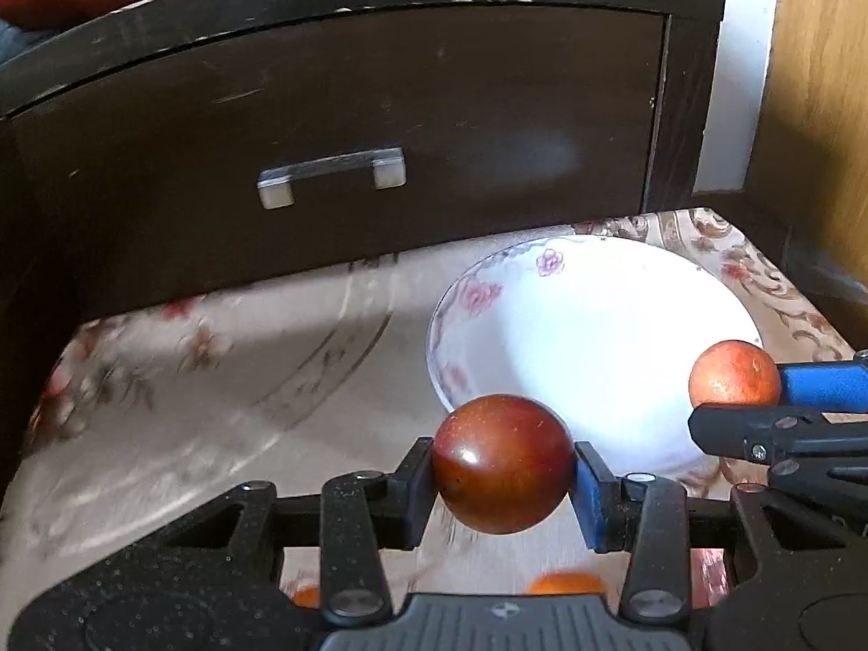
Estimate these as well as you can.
- Keeping the floral cloth at (296, 381) where it is, which way must the red fruit at (501, 455) be moved to reach it, right or left?
- left
- To reach where the red fruit at (501, 455) sits, must the floral cloth at (296, 381) move closer to the camera or farther from the camera?
- closer
- Is the width of the red fruit at (501, 455) under 2cm?
- nope
